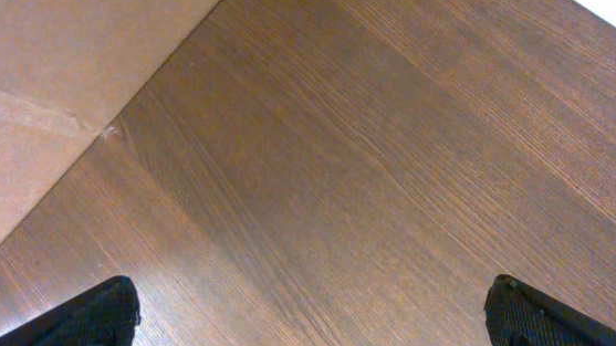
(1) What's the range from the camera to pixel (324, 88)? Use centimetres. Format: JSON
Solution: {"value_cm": 38.0}
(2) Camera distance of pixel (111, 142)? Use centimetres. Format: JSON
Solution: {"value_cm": 42.2}
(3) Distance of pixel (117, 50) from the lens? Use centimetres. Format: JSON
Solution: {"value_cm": 36.2}
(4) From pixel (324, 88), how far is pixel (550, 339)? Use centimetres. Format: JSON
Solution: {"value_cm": 33.4}
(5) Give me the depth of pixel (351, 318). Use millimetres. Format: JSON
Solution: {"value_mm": 348}
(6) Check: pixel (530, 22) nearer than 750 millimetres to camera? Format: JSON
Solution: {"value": true}
